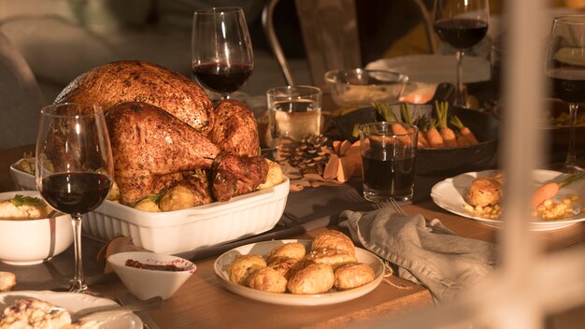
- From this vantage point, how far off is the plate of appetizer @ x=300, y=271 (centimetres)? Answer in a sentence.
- From the viewpoint of this photo, the plate of appetizer @ x=300, y=271 is 143.8cm away.
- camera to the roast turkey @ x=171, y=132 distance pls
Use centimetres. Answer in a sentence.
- The roast turkey @ x=171, y=132 has a depth from the camera of 166.0cm.
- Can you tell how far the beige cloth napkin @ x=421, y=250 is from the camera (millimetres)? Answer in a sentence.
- The beige cloth napkin @ x=421, y=250 appears at a camera distance of 1563mm.
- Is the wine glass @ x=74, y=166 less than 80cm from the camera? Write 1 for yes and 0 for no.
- 0
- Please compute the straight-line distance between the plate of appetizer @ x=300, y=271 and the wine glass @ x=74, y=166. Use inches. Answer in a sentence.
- The distance from the plate of appetizer @ x=300, y=271 to the wine glass @ x=74, y=166 is 11.3in.
